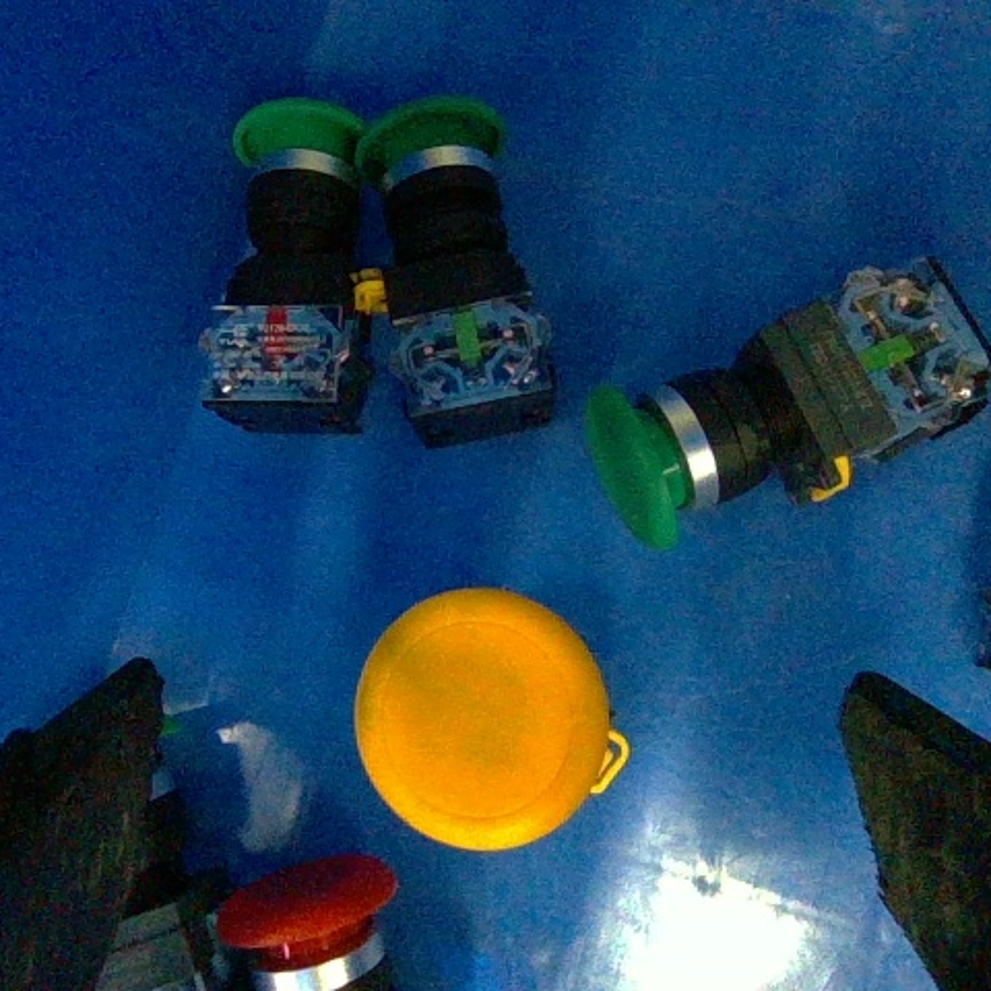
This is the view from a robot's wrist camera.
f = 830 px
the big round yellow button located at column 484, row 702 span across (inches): 1.5
